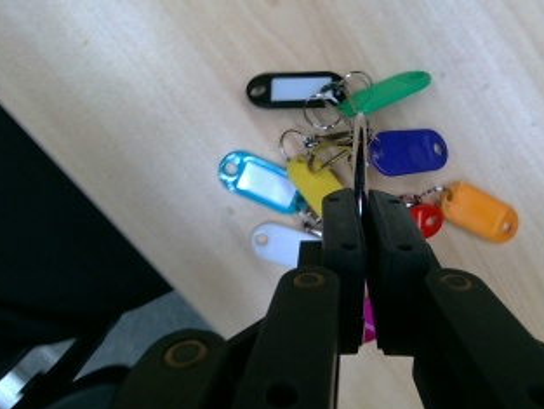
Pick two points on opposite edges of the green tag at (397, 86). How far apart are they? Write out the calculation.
Actual size ≈ 4.5 cm
Edges: (342, 112), (427, 73)
Size in pixels = √((427 - 342)² + (112 - 73)²) = 94 px
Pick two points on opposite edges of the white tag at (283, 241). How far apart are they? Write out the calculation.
Actual size ≈ 2.0 cm
Edges: (277, 263), (288, 228)
Size in pixels = √((288 - 277)² + (263 - 228)²) = 37 px
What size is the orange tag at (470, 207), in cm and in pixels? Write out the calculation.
Actual size ≈ 4.4 cm
Edges: (442, 194), (515, 230)
Size in pixels = √((515 - 442)² + (230 - 194)²) = 81 px
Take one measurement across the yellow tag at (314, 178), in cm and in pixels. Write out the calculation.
Actual size ≈ 1.6 cm
Edges: (301, 192), (325, 169)
Size in pixels = √((325 - 301)² + (192 - 169)²) = 33 px
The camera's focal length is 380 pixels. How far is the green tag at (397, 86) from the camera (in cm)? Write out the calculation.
Distance = focal length · actual size / size in pixels = 380 · 4.5 / 94 = 18.2 cm
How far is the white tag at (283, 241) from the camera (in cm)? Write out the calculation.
Distance = focal length · actual size / size in pixels = 380 · 2.0 / 37 = 20.5 cm
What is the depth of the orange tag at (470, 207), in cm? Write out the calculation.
Distance = focal length · actual size / size in pixels = 380 · 4.4 / 81 = 20.6 cm
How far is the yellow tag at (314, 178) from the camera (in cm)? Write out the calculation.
Distance = focal length · actual size / size in pixels = 380 · 1.6 / 33 = 18.4 cm
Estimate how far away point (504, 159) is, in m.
0.200
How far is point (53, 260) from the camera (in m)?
0.260
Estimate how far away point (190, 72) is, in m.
0.182
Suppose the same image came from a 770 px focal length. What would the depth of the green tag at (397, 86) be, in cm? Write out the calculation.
Distance = focal length · actual size / size in pixels = 770 · 4.5 / 94 = 36.9 cm
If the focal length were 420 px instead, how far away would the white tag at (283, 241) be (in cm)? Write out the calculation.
Distance = focal length · actual size / size in pixels = 420 · 2.0 / 37 = 22.7 cm
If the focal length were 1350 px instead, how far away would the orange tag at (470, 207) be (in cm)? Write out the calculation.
Distance = focal length · actual size / size in pixels = 1350 · 4.4 / 81 = 73.3 cm
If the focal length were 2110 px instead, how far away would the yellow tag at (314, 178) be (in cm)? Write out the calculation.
Distance = focal length · actual size / size in pixels = 2110 · 1.6 / 33 = 102.3 cm
